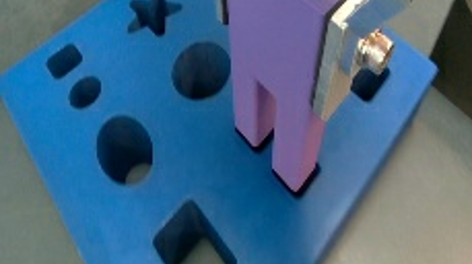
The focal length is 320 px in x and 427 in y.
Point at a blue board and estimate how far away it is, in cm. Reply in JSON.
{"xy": [99, 102], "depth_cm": 22.2}
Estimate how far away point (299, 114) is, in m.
0.150
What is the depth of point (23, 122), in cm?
21.5
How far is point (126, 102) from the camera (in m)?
0.221
